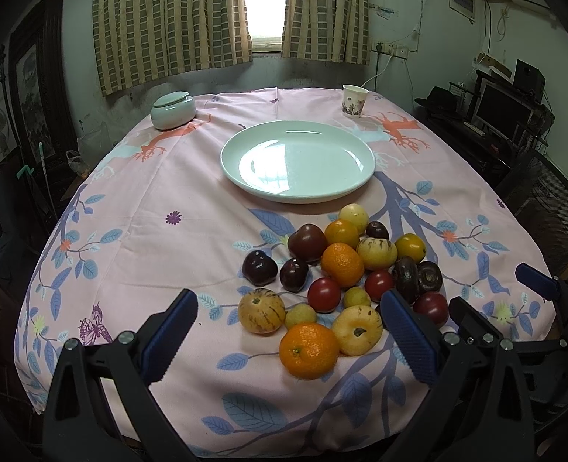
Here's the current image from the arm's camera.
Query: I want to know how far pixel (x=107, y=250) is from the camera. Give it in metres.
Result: 0.252 meters.
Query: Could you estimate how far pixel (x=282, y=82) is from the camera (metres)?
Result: 1.069 meters.
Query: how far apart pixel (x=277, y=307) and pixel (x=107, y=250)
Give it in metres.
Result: 0.260 meters.
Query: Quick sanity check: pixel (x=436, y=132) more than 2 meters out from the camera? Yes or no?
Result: No.
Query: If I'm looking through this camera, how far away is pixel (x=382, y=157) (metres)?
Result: 0.400 meters.
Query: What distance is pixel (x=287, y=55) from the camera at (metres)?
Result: 0.873 meters.
